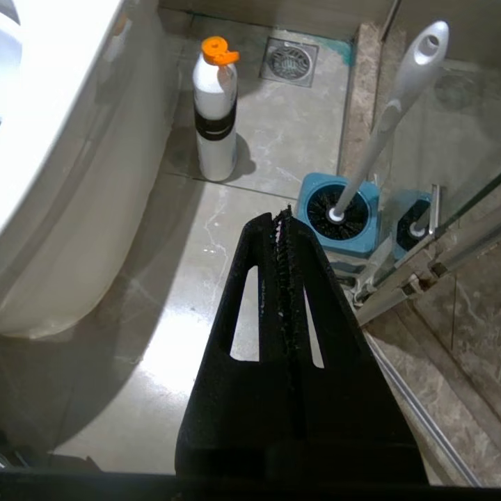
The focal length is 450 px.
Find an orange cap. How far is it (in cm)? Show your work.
Location: (218, 56)
Edge pixels: (204, 40), (229, 64)
Span in pixels = sqrt((229 - 204)^2 + (64 - 40)^2) = 35 px
Real span: about 4.0 cm
Depth = focal length * real span / span in pixels = 450 * 4.0 / 35 = 51.4 cm
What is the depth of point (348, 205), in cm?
56.8
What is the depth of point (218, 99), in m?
0.559
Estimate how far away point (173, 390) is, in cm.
64.9
